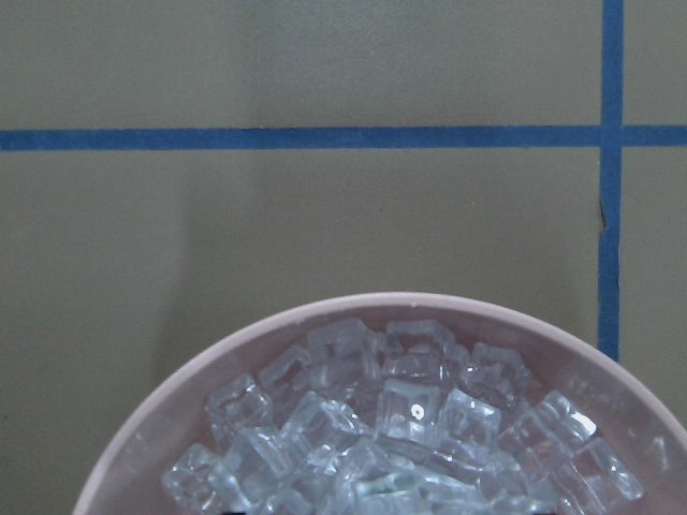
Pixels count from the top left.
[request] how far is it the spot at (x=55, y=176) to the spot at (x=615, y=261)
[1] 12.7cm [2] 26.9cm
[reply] 2
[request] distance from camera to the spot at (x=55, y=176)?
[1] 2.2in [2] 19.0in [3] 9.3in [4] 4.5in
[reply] 3
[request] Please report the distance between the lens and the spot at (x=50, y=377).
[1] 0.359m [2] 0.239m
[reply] 2
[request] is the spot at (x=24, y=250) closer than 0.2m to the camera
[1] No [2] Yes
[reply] 1
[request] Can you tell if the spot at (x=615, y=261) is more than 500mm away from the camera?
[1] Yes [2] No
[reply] 2
